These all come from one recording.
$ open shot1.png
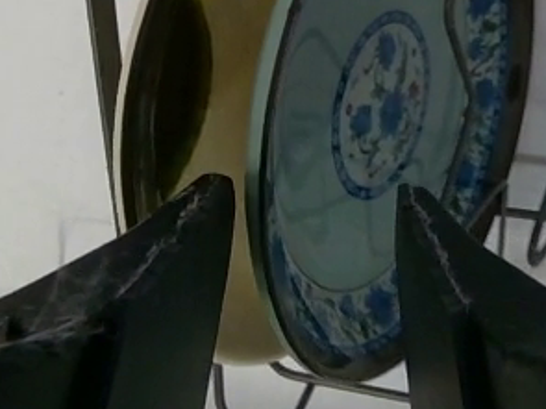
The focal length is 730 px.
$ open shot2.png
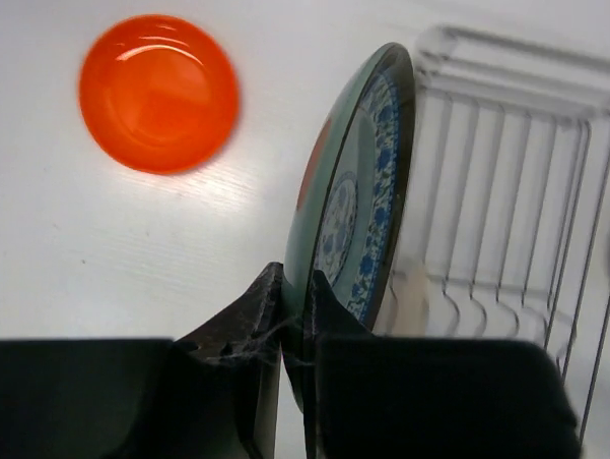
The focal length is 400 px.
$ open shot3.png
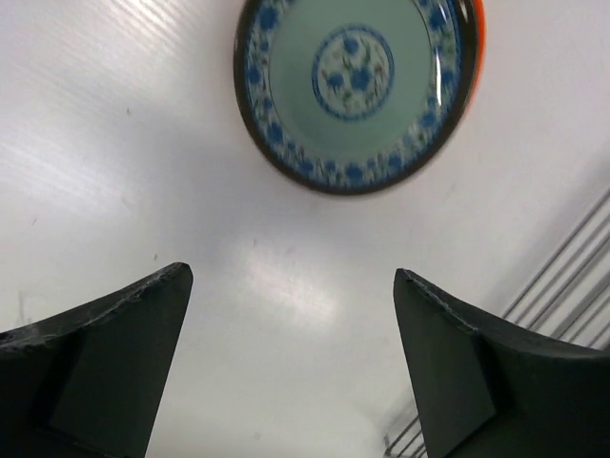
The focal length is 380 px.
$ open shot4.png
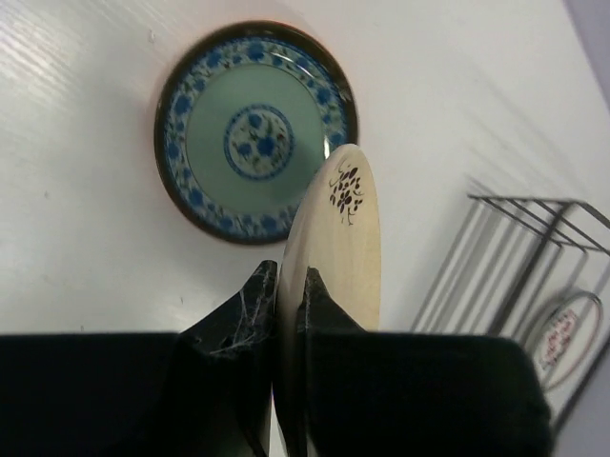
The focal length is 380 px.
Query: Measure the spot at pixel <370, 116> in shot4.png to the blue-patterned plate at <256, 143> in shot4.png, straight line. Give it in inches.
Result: 4.2 in
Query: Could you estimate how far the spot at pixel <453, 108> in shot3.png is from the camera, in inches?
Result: 9.4 in
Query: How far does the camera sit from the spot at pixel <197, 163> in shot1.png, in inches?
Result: 6.4 in
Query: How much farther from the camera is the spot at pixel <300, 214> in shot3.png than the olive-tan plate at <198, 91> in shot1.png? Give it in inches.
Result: 4.4 in
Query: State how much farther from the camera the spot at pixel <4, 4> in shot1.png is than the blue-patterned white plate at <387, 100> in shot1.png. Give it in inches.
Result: 4.9 in
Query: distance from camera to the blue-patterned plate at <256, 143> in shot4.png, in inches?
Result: 10.3 in
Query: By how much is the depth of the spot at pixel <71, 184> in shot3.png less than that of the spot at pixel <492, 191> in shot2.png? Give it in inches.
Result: 8.5 in
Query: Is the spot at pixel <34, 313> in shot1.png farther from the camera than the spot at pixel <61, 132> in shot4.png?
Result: no
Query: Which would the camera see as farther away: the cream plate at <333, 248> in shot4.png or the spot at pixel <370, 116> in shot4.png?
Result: the spot at pixel <370, 116> in shot4.png
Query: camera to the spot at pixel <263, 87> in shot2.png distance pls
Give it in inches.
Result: 16.0 in
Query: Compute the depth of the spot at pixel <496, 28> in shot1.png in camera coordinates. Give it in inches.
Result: 9.2 in
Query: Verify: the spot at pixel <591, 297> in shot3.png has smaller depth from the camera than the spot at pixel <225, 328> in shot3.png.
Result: no
